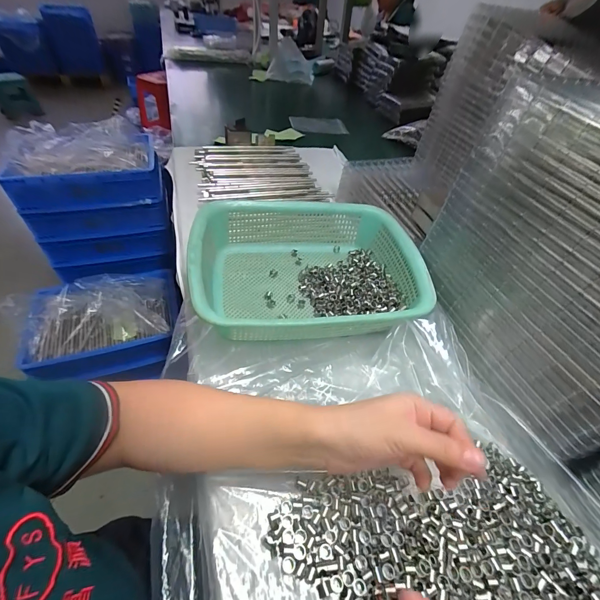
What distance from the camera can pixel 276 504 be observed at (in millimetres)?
283

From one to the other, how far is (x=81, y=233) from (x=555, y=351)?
48.31 inches

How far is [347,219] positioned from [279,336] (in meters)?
0.229

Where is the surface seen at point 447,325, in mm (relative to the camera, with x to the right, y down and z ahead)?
(179, 31, 386)

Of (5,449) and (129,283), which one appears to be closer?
(5,449)

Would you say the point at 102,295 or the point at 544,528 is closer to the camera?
the point at 544,528

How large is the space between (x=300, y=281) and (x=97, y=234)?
0.906m

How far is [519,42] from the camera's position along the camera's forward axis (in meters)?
0.446

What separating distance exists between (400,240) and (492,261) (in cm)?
15.6

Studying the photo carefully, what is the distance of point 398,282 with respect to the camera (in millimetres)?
457

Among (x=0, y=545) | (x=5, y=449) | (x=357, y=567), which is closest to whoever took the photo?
(x=0, y=545)

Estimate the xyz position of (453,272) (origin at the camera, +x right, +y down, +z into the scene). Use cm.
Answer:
(18.9, -3.4, 39.2)

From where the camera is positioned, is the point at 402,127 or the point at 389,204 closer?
the point at 389,204

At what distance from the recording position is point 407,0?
1.592 meters

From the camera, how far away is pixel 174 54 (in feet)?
4.576

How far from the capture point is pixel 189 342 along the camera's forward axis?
0.387 meters

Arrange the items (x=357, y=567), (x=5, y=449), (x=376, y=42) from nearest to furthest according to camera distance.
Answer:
1. (x=5, y=449)
2. (x=357, y=567)
3. (x=376, y=42)

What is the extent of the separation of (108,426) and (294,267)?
314 millimetres

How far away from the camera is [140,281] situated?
1063 millimetres

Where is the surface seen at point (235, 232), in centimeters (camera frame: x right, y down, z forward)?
(-9.8, -10.3, 48.5)

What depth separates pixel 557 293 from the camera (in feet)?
0.937

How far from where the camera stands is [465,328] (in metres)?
0.390

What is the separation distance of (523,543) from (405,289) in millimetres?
283
